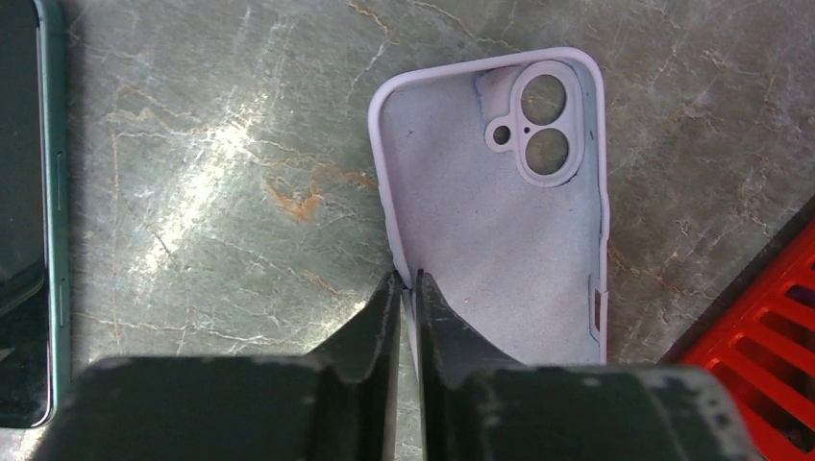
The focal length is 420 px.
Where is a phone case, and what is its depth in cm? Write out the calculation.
Location: (496, 221)
Edge pixels: (385, 214), (607, 204)
Size in the image = √((607 − 385)² + (214 − 204)²) = 222 px
Physical size ≈ 8.3 cm
Distance from the camera = focal length × physical size ÷ size in the image = 420 × 8.3 ÷ 222 = 15.7 cm
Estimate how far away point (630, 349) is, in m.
0.182
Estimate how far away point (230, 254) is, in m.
0.142
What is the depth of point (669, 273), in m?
0.172
